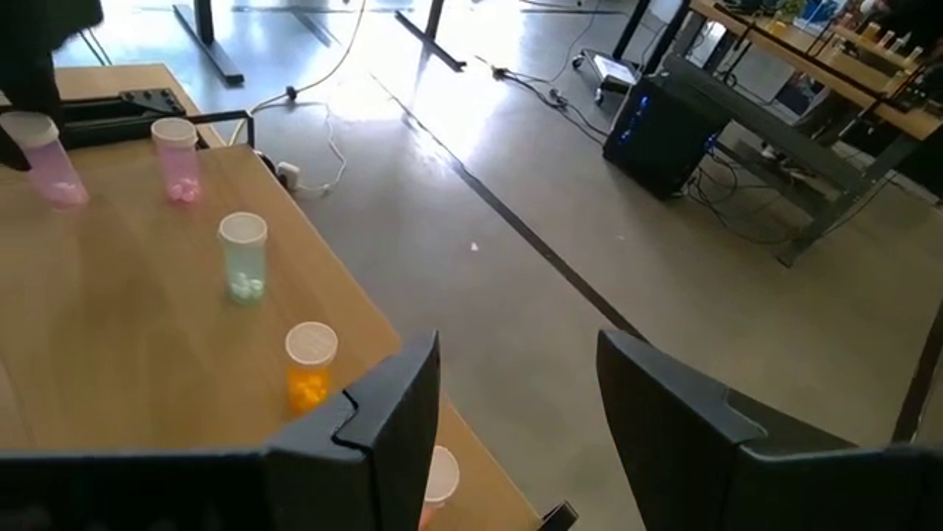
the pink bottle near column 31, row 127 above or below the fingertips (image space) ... above
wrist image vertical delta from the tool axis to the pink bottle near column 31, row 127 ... 33 mm up
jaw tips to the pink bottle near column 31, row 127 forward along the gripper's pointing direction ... 199 mm
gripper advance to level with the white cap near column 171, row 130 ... 240 mm
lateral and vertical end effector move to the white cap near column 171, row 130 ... 224 mm left and 28 mm up
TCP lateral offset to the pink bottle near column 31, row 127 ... 282 mm left
